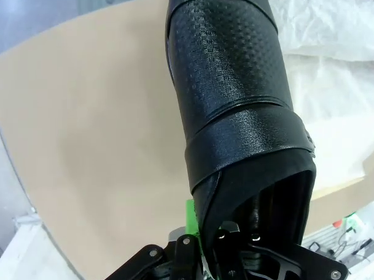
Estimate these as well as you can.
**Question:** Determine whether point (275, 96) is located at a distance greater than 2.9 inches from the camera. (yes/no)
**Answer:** yes

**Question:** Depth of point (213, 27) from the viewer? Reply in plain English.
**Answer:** Maybe 4 inches.

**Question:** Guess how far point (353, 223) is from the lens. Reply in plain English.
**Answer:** It's about 26 inches away.

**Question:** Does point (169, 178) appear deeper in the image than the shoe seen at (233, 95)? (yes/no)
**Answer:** yes

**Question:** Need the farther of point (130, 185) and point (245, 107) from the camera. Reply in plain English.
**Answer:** Point (130, 185), by depth.

